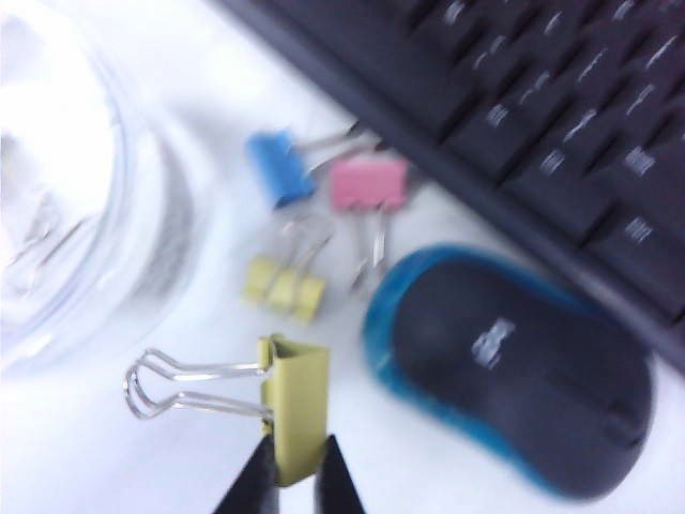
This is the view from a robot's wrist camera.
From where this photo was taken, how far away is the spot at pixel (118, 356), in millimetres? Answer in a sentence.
The spot at pixel (118, 356) sits 163 millimetres from the camera.
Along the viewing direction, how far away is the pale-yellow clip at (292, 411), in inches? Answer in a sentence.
Measured from the camera, the pale-yellow clip at (292, 411) is 3.8 inches away.
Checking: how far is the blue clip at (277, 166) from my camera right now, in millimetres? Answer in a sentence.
The blue clip at (277, 166) has a depth from the camera of 168 millimetres.
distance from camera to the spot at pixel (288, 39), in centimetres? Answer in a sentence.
The distance between the lens and the spot at pixel (288, 39) is 17.1 centimetres.
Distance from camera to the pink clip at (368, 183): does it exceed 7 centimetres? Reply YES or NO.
YES.
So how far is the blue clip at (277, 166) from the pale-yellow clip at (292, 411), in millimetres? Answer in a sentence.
The distance from the blue clip at (277, 166) to the pale-yellow clip at (292, 411) is 96 millimetres.
